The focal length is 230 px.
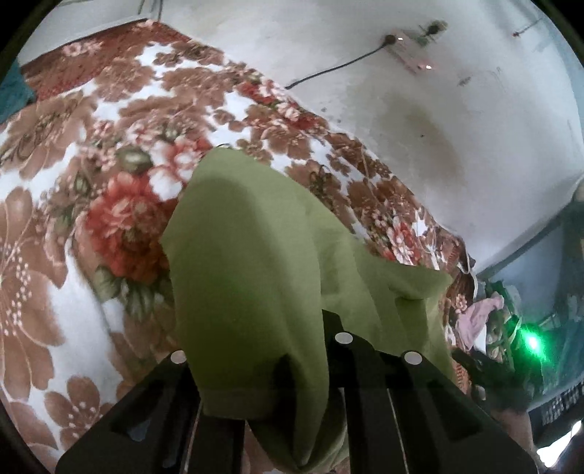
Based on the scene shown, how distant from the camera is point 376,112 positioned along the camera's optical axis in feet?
2.089

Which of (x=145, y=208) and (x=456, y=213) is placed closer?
(x=145, y=208)

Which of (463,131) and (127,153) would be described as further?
(463,131)

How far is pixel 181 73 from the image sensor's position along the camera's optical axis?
1.329 feet

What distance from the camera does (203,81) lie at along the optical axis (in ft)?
1.430

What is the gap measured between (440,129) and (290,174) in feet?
1.995

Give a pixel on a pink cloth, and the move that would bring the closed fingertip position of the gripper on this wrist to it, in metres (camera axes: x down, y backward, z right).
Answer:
(474, 317), offset (0.332, -0.641, 0.854)

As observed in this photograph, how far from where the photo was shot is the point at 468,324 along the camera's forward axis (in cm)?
75.6

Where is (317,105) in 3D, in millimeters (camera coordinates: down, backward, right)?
(-460, -659, 71)

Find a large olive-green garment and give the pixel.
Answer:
[255, 248]

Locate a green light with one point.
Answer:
(533,343)

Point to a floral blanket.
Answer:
(109,153)

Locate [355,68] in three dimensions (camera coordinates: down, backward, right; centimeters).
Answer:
(-55.0, -54.2, 19.0)

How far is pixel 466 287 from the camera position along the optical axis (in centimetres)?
86.0

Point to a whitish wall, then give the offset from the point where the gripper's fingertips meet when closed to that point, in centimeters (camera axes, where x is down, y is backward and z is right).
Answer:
(419, 127), offset (-43.5, -50.3, 43.8)

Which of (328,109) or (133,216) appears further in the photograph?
(328,109)

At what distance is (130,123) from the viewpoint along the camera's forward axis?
25.8cm

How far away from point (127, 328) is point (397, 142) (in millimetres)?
867

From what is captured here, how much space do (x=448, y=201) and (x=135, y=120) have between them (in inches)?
42.26

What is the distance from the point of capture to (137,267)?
0.190m

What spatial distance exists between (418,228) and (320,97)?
1.952 ft

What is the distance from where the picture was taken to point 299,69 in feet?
1.892
